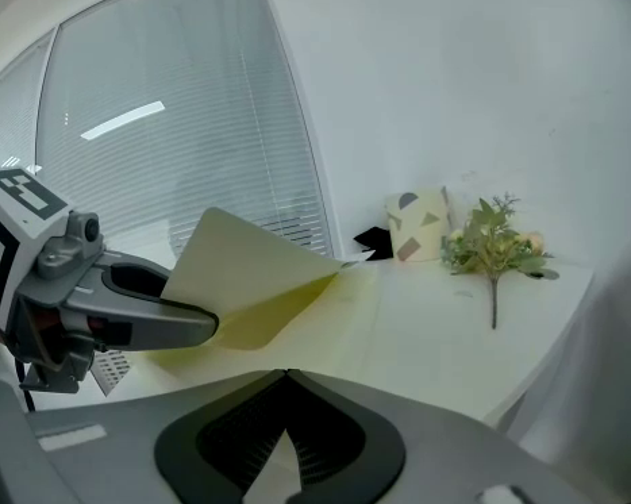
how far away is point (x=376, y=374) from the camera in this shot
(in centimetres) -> 17.6 cm
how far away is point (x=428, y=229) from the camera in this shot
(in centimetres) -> 50.1 cm
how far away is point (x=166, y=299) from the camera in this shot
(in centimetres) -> 11.6 cm
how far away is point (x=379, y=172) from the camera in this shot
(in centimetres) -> 71.2 cm
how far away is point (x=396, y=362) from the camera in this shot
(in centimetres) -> 18.7 cm
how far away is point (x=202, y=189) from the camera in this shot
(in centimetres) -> 60.0 cm
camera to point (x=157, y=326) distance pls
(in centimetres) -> 9.8 cm
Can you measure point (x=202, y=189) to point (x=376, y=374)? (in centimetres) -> 68.7 cm
